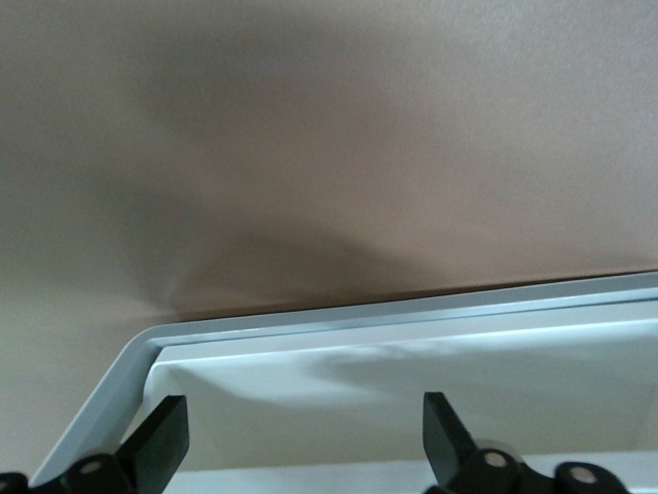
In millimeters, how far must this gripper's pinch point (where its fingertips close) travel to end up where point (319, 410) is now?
49

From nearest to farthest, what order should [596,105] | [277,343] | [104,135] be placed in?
[596,105], [104,135], [277,343]

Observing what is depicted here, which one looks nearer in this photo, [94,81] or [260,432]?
[94,81]

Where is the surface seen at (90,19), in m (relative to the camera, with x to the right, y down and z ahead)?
(-0.088, -0.085, 0.145)

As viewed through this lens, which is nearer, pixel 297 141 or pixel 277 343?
pixel 297 141

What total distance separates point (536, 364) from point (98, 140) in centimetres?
21.9

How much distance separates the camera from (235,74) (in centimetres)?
15.1

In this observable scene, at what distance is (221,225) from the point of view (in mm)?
188

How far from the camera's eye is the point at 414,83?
0.147 metres

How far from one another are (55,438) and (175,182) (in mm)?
266

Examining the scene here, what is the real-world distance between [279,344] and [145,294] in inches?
3.26

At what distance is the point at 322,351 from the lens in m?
0.188

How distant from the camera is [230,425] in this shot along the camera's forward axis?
21.6cm

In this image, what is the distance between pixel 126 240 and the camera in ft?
0.650

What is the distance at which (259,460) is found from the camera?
23.1 centimetres

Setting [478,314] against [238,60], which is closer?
[238,60]

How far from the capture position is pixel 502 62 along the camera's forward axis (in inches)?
5.52

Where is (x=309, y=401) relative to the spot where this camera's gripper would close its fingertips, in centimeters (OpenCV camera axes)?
(-0.1, 1.6, 4.2)

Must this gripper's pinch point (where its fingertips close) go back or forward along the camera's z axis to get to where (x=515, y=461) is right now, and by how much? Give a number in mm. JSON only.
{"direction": "back", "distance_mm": 62}

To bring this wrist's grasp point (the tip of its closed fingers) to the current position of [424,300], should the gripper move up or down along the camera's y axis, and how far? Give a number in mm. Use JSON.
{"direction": "up", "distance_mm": 39}

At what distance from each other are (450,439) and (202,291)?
0.478 ft

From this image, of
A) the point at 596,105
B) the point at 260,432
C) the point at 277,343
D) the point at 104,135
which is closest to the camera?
the point at 596,105

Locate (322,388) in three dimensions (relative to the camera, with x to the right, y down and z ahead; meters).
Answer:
(-0.005, 0.069, 0.201)

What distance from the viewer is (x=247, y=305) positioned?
0.214 m

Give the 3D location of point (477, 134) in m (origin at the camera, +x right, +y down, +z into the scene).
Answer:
(0.057, -0.046, 0.155)

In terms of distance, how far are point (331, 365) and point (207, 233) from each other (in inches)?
3.46

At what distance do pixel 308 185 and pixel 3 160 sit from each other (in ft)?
0.459
